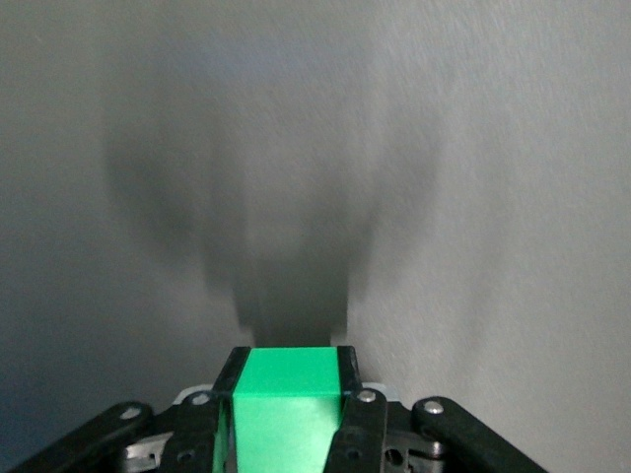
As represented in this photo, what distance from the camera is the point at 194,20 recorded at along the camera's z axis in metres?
0.153

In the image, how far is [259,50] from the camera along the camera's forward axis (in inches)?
6.06

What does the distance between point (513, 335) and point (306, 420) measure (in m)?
0.107

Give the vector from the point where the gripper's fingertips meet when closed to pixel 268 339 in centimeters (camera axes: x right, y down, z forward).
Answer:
(-1.3, -1.5, 1.7)

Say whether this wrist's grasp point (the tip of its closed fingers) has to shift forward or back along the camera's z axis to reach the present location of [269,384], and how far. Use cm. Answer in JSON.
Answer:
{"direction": "back", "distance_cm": 4.2}

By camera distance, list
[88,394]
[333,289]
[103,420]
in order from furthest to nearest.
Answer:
[88,394] → [333,289] → [103,420]

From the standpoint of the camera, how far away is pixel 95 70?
0.160m

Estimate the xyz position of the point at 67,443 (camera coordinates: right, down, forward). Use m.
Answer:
(-0.064, 0.052, 0.097)

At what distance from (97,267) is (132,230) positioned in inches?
1.06

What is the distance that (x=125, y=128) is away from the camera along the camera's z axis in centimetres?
16.5

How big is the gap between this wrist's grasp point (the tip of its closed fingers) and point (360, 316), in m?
0.042

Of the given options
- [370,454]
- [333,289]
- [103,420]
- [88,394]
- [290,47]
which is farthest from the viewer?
[88,394]

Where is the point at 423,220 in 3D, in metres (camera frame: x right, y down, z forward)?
(0.045, -0.009, 0.164)

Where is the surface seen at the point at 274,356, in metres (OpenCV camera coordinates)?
(-0.016, 0.043, 0.141)

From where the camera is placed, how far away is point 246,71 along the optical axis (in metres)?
0.156

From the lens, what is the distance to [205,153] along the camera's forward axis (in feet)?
0.540

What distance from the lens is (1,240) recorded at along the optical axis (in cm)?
18.1

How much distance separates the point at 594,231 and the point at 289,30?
151 millimetres

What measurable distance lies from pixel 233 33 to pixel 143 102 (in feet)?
0.157

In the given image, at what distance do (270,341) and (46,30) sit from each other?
0.165 metres

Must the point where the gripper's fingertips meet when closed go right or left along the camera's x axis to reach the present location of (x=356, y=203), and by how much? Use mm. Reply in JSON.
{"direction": "right", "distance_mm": 27}

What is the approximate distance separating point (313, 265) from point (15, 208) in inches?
5.57

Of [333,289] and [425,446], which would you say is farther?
[333,289]

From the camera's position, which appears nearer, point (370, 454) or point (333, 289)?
point (370, 454)

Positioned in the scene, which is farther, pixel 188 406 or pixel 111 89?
pixel 111 89

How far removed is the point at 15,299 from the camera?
18.7 centimetres

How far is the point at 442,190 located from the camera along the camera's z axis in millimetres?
160
